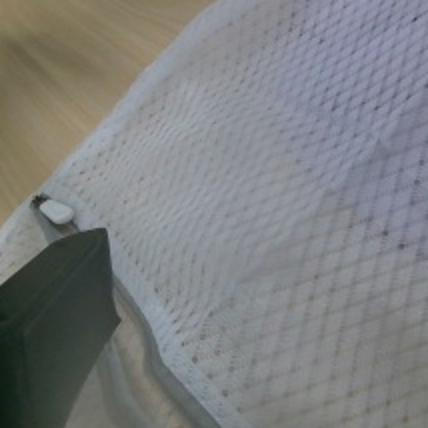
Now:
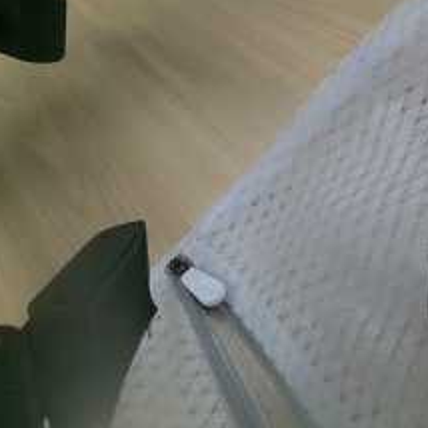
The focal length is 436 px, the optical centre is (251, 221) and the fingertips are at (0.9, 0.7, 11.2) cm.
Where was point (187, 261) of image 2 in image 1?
[46, 197]
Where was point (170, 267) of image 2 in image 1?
[33, 202]
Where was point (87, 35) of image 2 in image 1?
out of view
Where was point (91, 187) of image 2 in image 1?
out of view
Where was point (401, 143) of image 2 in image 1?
[196, 107]
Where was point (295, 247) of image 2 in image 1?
[124, 182]
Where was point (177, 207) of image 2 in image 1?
[43, 162]
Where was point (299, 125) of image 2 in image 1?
[131, 96]
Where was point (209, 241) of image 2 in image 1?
[64, 182]
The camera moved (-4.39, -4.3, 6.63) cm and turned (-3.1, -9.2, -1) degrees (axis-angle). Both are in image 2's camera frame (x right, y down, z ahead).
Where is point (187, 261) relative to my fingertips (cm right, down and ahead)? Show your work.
Same point in image 1: (46, 197)
Lens distortion: small
With the camera's turn undone = (46, 197) rotated by (3.1, 9.2, 1) degrees = (126, 173)
Parallax in y = 173 - 261 = -88 px
Pixels from centre = 173 - 221 = -48 px
Depth = (focal length * move down - pixels from centre * move ahead) / parallax = (436 * (-4.3) - (-48) * 6.63) / (-88) = (-1874.8 - (-318.24)) / (-88) = -1556.56 / (-88) = 17.7 cm
Right of the camera = (x - centre x) * depth / focal length = (187 - 251) * 17.7 / 436 = -2.6 cm
Down from the camera = (y - centre y) * depth / focal length = (261 - 221) * 17.7 / 436 = 1.6 cm
Offset = (right, down, depth) - fingertips = (-2.6, 1.6, 17.7) - (0.9, 0.7, 11.2) = (-3.5, 0.9, 6.5) cm
Would closing now pinch that exact spot? no
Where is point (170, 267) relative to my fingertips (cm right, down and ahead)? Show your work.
Same point in image 1: (33, 202)
Lens distortion: small
With the camera's turn undone = (33, 202) rotated by (3.1, 9.2, 1) degrees = (115, 177)
Parallax in y = 177 - 267 = -90 px
Pixels from centre = 177 - 221 = -44 px
Depth = (focal length * move down - pixels from centre * move ahead) / parallax = (436 * (-4.3) - (-44) * 6.63) / (-90) = (-1874.8 - (-291.72)) / (-90) = -1583.08 / (-90) = 17.6 cm
Right of the camera = (x - centre x) * depth / focal length = (170 - 251) * 17.6 / 436 = -3.3 cm
Down from the camera = (y - centre y) * depth / focal length = (267 - 221) * 17.6 / 436 = 1.9 cm
Offset = (right, down, depth) - fingertips = (-3.3, 1.9, 17.6) - (0.9, 0.7, 11.2) = (-4.2, 1.2, 6.4) cm
Would closing now pinch that exact spot? no
